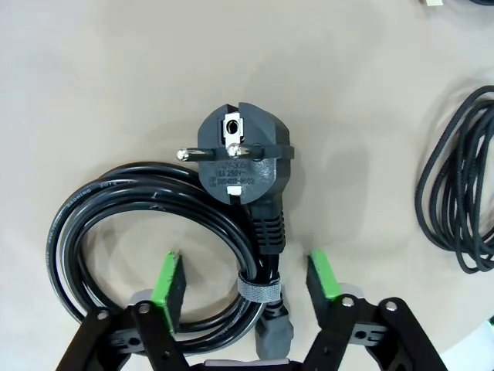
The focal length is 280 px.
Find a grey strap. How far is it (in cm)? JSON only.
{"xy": [258, 291], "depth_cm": 13.2}
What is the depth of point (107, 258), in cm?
14.5
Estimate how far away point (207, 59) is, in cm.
11.8
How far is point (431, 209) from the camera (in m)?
0.149
